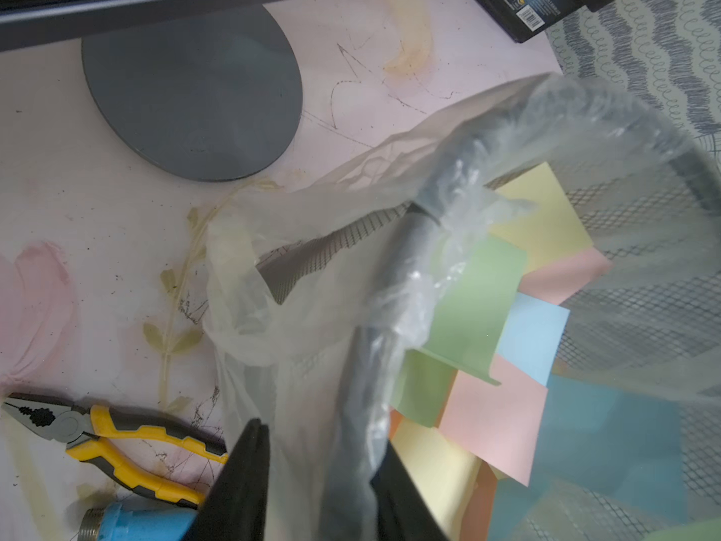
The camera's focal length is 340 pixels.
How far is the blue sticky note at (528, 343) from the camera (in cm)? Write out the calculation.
Physical span ≈ 3.9 cm
Edges: (520, 369), (544, 301)
Span in pixels = √((544 − 520)² + (369 − 301)²) = 72 px
Distance from the camera = focal length × physical span / span in pixels = 340 × 3.9 / 72 = 18.4 cm
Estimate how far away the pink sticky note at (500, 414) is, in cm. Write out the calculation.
Physical span ≈ 4.9 cm
Edges: (476, 455), (525, 373)
Span in pixels = √((525 − 476)² + (455 − 373)²) = 96 px
Distance from the camera = focal length × physical span / span in pixels = 340 × 4.9 / 96 = 17.4 cm
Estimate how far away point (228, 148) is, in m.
0.32
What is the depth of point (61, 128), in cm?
27.4
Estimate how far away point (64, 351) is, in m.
0.26
